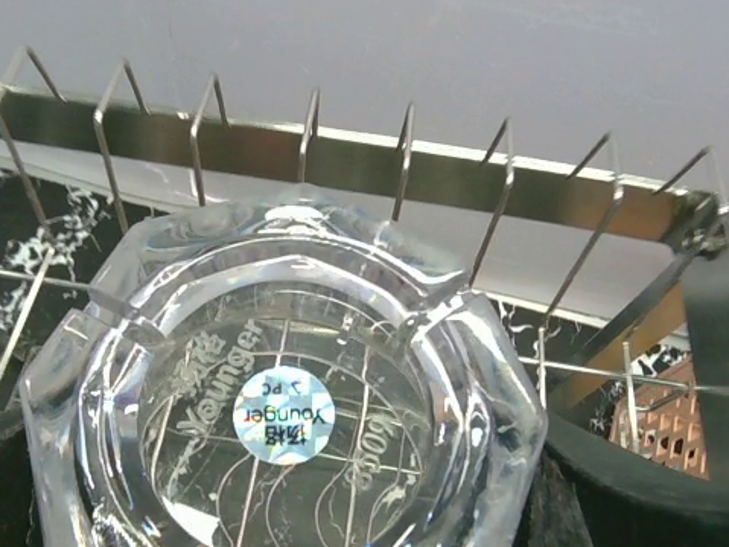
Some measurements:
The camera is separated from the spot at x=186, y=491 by 9 centimeters.
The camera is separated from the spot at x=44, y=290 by 55 centimeters.
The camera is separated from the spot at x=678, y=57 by 38 centimeters.
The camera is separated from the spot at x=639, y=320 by 25 centimeters.
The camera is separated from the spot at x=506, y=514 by 9 centimeters.
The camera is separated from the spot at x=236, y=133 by 20 centimeters.
